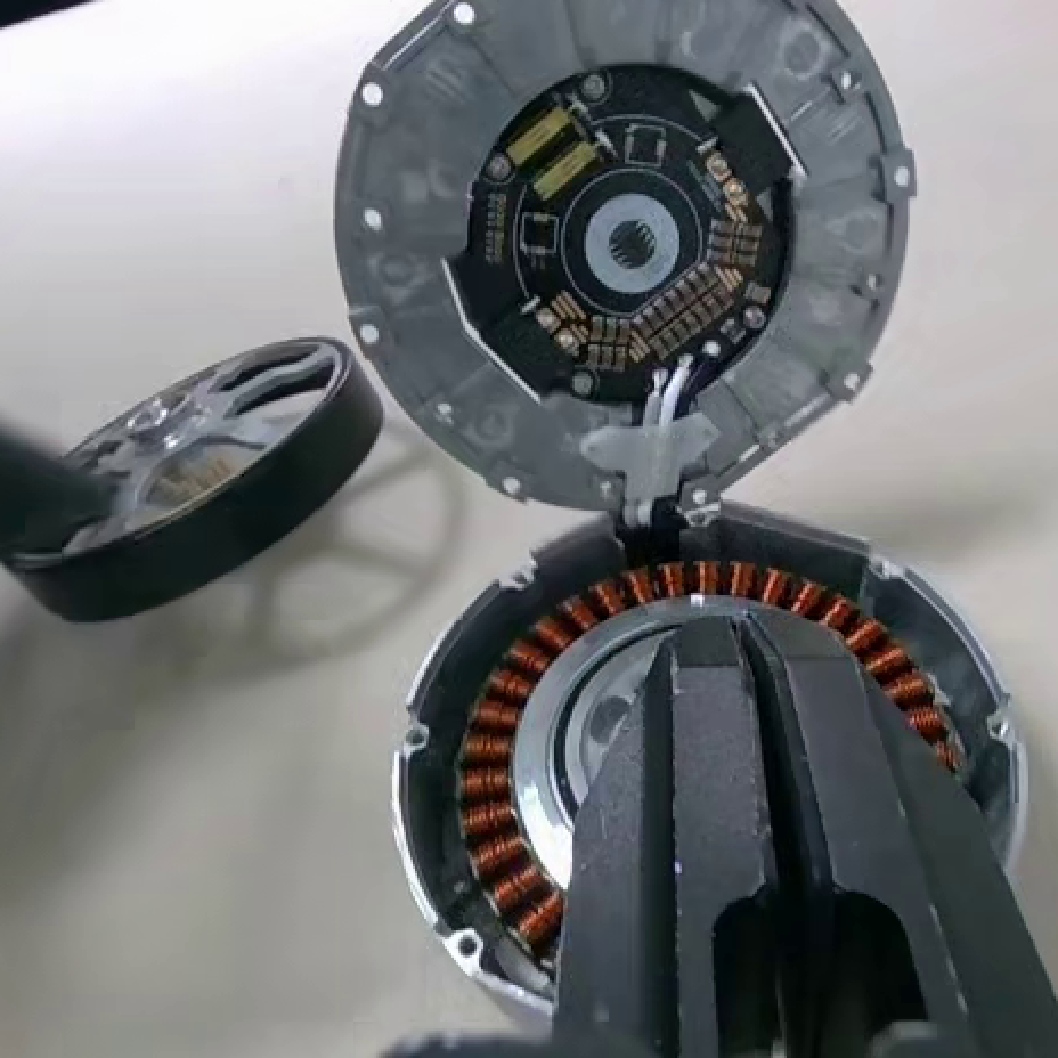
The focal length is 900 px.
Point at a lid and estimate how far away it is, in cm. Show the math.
Position in the image: (623, 215)
Edges: (340, 259), (901, 259)
Apparent size = 901 - 340 = 561 px
Physical size ~ 8.8 cm
Depth = focal length * physical size / apparent size = 900 * 8.8 / 561 = 14.1 cm
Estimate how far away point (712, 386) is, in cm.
15.0
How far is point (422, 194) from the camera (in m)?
0.13
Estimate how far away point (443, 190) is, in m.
0.13
